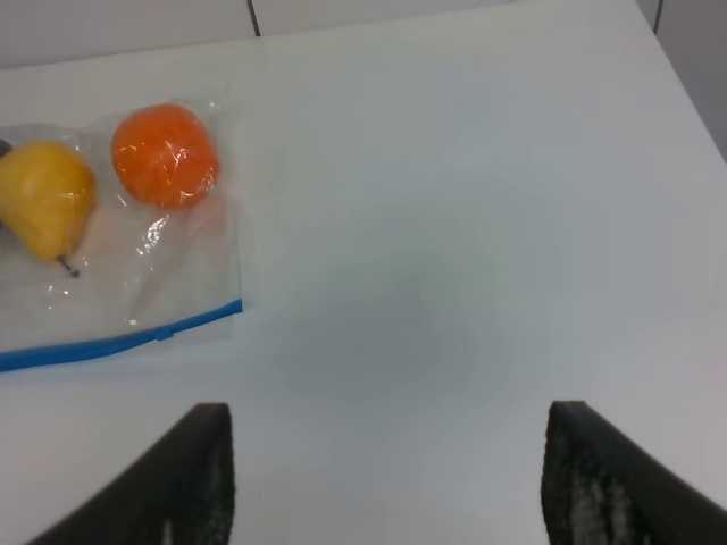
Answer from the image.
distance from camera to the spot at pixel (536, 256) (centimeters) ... 46.4
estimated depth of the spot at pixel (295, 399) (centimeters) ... 41.8
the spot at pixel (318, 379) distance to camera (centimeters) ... 42.5
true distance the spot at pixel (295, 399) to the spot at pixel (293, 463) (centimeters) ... 4.1
